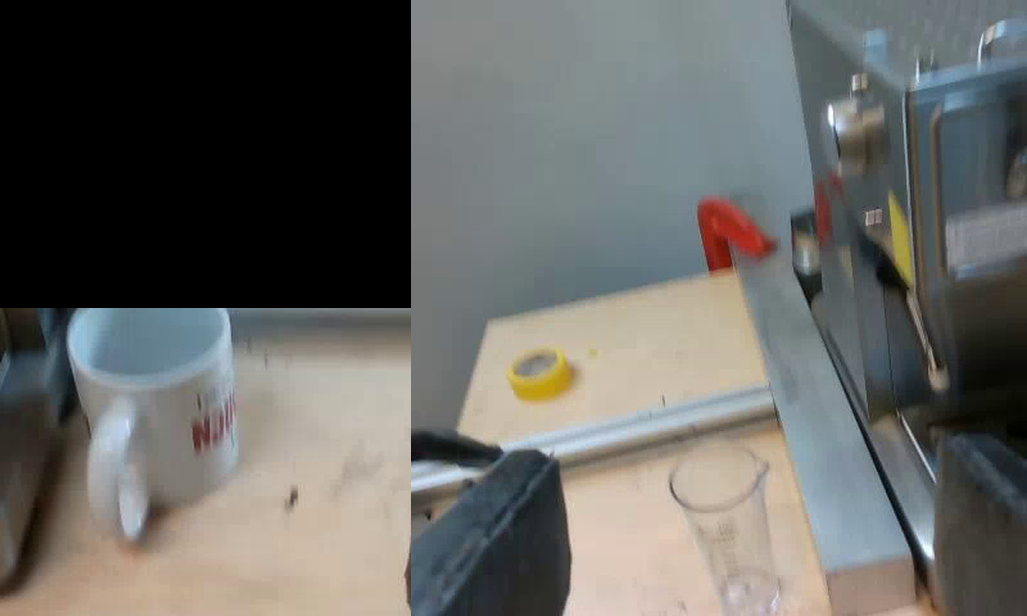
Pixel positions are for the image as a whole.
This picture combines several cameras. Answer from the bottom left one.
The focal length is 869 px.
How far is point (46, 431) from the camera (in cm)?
46.6
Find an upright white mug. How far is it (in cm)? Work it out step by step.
Location: (156, 397)
Edges: (87, 419), (235, 397)
Apparent size = √((235 − 87)² + (419 − 397)²) = 150 px
Actual size ≈ 7.4 cm
Depth = focal length × actual size ÷ apparent size = 869 × 7.4 ÷ 150 = 42.9 cm
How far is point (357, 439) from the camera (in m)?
0.470
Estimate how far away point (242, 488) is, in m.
0.456
